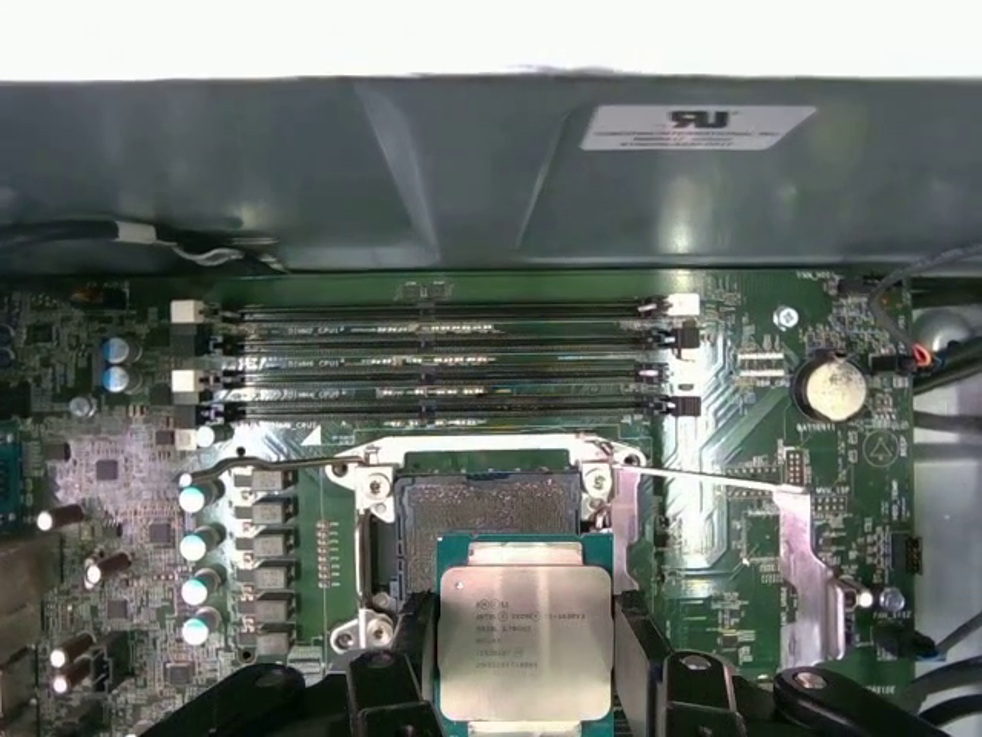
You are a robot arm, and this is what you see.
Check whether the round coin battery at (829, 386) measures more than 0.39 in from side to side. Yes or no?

yes

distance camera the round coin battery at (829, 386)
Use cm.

Roughly 19.5 cm.

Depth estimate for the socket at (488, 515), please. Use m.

It's roughly 0.194 m from the lens.

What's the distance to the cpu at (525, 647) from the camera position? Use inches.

About 5.8 in from the camera.

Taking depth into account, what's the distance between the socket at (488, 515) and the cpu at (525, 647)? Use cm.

Straight line: 5.2 cm.

